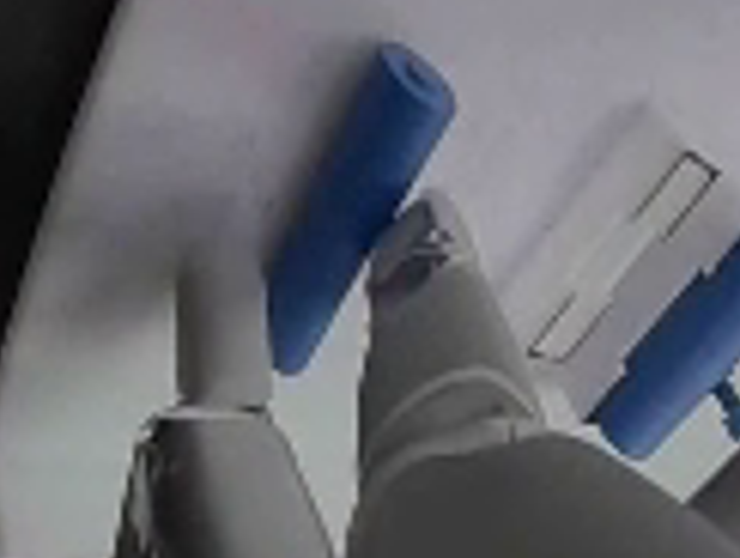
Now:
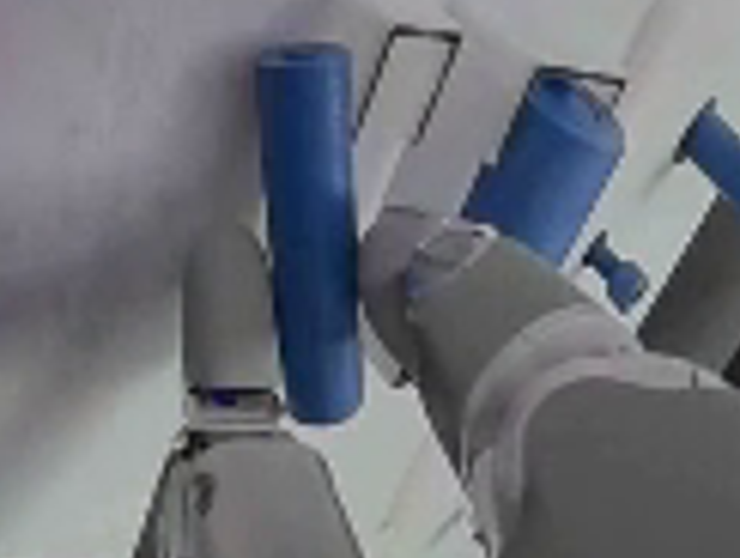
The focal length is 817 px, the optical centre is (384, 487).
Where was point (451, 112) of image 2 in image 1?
[694, 223]
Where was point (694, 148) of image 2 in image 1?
out of view
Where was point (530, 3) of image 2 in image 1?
out of view
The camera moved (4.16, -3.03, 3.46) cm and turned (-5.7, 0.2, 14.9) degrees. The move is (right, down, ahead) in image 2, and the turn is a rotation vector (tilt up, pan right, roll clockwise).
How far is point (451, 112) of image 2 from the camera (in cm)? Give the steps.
Match in image 1: (694, 223)
Lens distortion: too large to triangulate
Depth ≈ 13.5 cm
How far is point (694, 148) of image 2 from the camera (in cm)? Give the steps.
Match in image 1: out of view, so can't triangulate
Depth ≈ 24.2 cm
